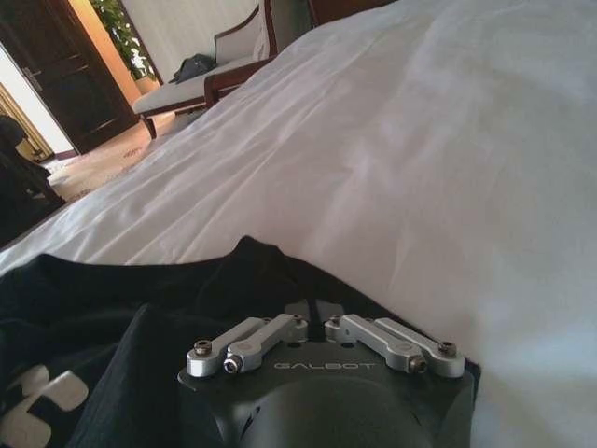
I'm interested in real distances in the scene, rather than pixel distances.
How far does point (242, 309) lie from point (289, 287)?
0.110ft

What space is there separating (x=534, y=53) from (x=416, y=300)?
380 millimetres

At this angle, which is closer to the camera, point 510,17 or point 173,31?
point 510,17

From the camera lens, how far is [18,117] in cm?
398.4

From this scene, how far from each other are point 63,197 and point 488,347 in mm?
3516

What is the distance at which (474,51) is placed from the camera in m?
0.492

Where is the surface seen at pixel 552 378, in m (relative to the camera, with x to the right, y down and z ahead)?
(0.109, 0.064, 0.152)

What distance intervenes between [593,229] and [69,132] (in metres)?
4.786

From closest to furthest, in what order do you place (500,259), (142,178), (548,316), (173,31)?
(548,316) < (500,259) < (142,178) < (173,31)

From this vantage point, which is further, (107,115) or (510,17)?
(107,115)

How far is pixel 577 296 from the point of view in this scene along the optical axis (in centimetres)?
17.6

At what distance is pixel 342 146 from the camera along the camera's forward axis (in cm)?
39.1

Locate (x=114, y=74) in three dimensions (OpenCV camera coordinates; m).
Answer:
(-2.214, -1.883, 4.456)

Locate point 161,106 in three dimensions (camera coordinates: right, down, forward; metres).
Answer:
(-1.210, -1.100, 3.324)

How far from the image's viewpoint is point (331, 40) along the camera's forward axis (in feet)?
3.135

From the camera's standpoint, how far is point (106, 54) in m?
4.404

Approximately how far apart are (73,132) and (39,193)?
1287 mm

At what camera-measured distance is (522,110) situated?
0.323 metres

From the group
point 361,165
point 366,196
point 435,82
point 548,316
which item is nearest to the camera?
point 548,316

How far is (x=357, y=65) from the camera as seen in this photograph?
609 mm

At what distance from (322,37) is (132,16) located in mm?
3524

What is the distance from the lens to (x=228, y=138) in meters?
0.567

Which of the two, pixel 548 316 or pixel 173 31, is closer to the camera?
pixel 548 316
